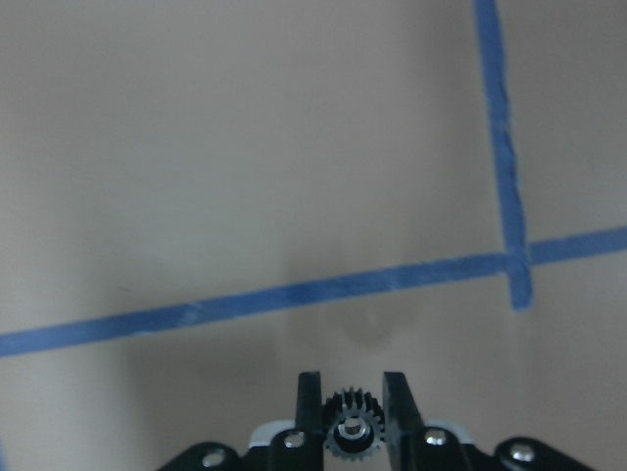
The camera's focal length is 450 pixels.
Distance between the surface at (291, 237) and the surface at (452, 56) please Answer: About 3.8 inches
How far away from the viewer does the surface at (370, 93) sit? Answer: About 7.1 inches
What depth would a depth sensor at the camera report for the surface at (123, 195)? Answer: About 7.3 inches
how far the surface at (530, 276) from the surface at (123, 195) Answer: About 6.8 inches
